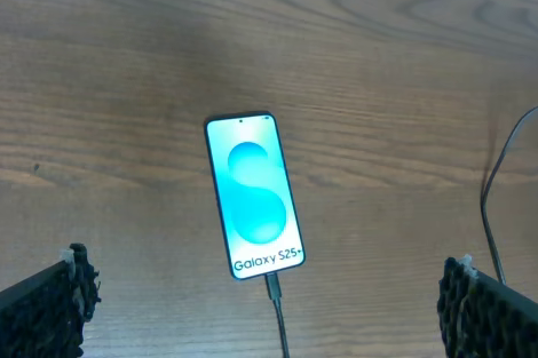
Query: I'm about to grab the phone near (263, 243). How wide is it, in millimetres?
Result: Looks like 75 mm.
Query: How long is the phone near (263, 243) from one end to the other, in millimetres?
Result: Looks like 159 mm.
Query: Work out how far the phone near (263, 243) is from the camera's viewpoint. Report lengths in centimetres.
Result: 35.7 cm or so.
